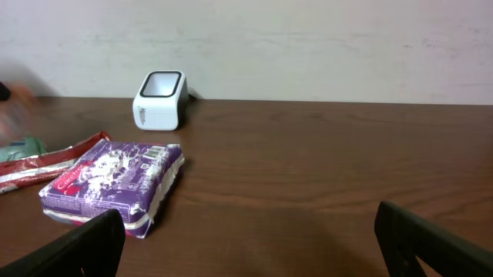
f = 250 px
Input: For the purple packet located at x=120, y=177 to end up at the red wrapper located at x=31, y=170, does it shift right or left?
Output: left
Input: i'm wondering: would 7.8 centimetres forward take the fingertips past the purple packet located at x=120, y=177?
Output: no
